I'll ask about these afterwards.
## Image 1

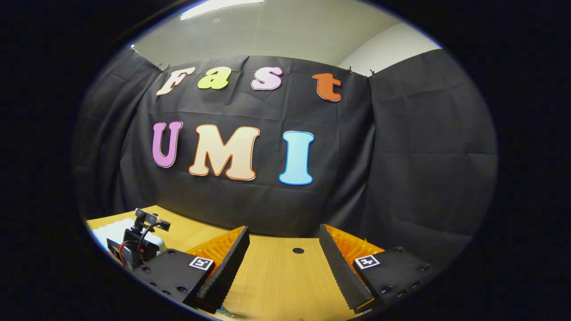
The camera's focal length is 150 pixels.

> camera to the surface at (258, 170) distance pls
Approximately 28.0 inches
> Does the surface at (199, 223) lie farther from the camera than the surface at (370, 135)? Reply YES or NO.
NO
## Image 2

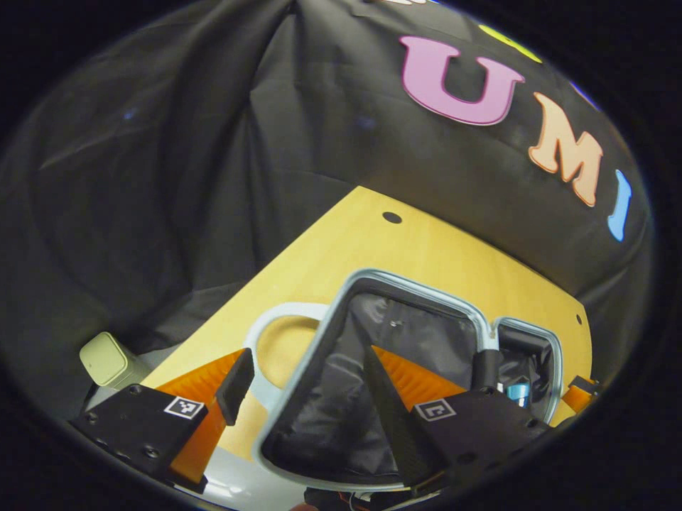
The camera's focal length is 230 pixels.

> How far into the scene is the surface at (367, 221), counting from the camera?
Approximately 20.7 inches
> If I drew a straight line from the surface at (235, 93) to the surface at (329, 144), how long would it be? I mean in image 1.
Approximately 26.2 inches
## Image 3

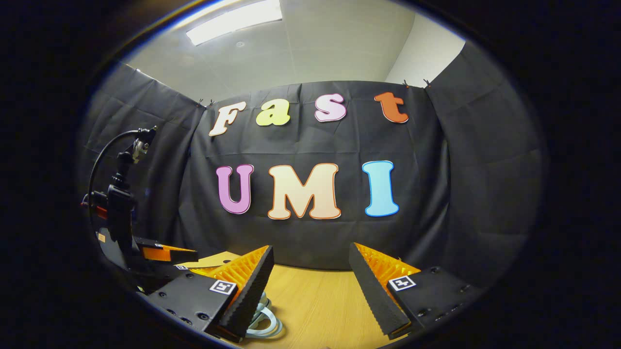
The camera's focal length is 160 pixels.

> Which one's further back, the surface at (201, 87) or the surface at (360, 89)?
The surface at (201, 87)
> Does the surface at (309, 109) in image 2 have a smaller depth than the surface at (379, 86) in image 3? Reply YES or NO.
YES
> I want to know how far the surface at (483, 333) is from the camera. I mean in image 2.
Approximately 10.1 inches
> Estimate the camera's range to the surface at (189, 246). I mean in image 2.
Approximately 23.2 inches
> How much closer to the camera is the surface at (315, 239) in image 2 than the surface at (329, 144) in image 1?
13.4 inches
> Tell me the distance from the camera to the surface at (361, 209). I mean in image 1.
Approximately 32.2 inches
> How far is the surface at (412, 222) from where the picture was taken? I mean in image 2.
Approximately 22.5 inches
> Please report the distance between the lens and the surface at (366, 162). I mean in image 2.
Approximately 23.3 inches
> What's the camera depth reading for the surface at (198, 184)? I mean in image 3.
Approximately 32.8 inches
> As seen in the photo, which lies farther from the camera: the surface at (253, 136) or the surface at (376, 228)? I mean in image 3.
The surface at (253, 136)
